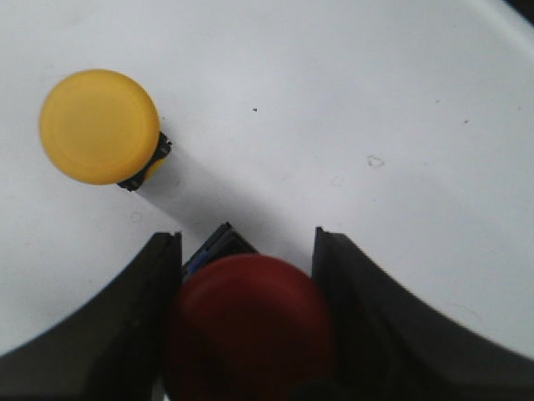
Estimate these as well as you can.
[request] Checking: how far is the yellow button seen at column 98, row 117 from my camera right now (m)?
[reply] Maybe 0.151 m.
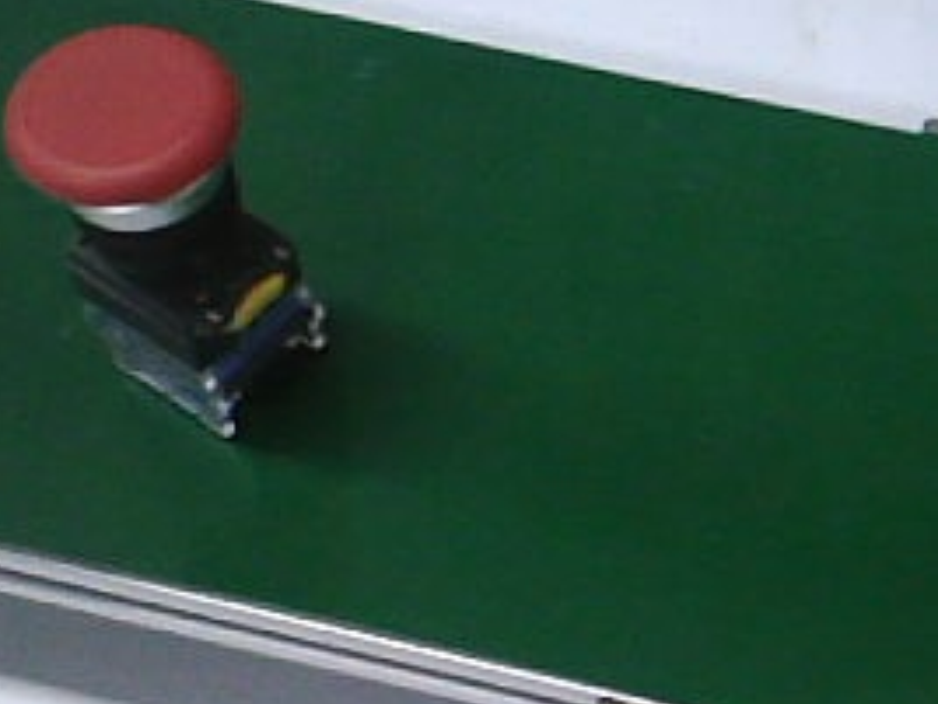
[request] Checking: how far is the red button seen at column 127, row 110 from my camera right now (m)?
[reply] Maybe 0.297 m.
